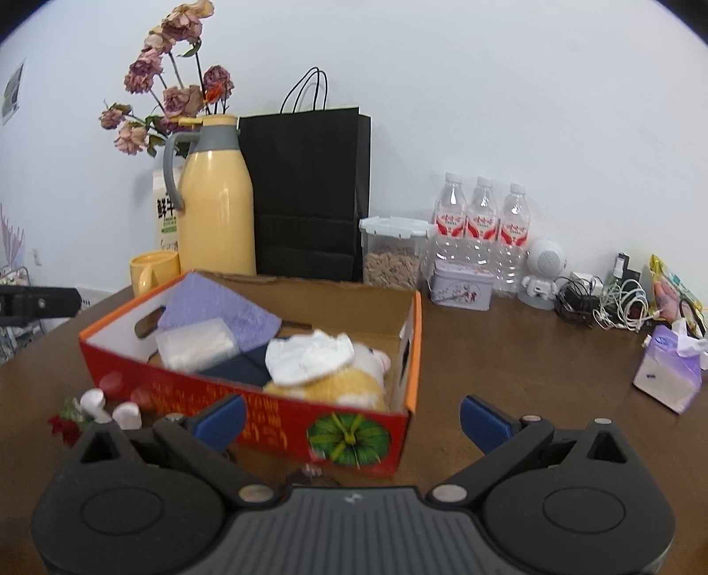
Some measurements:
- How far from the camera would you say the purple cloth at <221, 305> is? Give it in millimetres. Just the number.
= 390
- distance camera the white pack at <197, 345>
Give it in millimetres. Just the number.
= 317
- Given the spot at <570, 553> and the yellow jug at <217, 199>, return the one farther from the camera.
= yellow jug at <217, 199>
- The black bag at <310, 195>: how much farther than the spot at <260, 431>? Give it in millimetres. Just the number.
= 326
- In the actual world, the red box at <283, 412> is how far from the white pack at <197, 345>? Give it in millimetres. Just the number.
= 156
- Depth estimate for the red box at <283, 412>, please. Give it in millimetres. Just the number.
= 218
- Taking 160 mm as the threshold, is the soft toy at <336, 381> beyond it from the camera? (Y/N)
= Y
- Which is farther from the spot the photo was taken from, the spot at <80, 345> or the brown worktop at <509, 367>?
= brown worktop at <509, 367>
